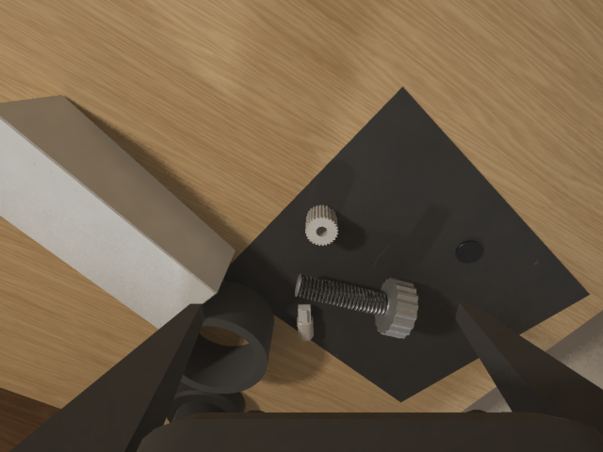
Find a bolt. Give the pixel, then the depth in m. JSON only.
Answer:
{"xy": [386, 304], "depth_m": 0.266}

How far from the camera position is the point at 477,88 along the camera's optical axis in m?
0.215

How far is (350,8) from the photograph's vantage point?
0.198 meters

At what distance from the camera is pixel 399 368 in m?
0.342

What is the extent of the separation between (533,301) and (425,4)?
0.266m

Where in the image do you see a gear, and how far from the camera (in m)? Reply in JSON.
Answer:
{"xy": [321, 219], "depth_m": 0.240}

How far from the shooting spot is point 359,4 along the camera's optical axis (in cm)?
19.7

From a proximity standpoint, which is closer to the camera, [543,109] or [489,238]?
[543,109]

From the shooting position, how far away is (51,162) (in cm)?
18.9

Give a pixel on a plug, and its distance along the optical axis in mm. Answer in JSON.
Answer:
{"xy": [305, 323], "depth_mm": 301}

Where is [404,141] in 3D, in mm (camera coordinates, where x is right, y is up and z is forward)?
(75, 61, 233)

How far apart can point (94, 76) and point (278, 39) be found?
13.1cm

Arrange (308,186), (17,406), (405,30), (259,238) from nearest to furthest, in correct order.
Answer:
(405,30), (308,186), (259,238), (17,406)

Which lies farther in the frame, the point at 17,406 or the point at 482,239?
the point at 17,406

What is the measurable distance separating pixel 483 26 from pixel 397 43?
0.174 ft

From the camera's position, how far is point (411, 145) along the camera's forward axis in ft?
0.769

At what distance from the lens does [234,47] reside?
21.1cm

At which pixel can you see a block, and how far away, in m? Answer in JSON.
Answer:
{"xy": [104, 211], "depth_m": 0.202}

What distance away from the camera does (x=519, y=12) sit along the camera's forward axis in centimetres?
19.5

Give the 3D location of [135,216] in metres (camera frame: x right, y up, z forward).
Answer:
(-0.110, 0.007, 0.213)

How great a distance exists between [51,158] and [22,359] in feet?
1.011
